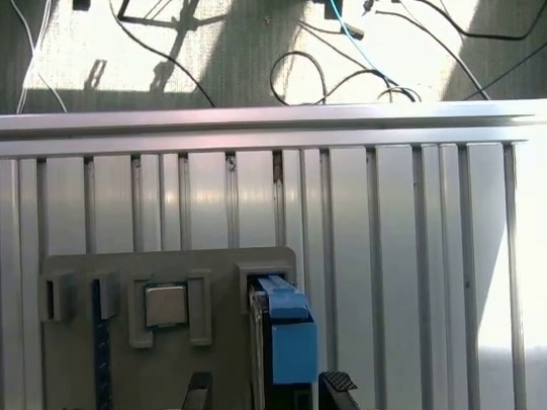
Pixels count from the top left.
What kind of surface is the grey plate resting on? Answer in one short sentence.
It is resting on a silver metal surface with long parallel grooves.
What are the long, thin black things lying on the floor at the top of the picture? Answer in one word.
Cables
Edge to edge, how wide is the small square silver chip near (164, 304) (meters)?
0.03 meters.
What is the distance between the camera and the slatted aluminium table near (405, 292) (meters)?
0.34 meters.
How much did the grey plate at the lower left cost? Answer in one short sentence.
I can't tell its price from the photo.
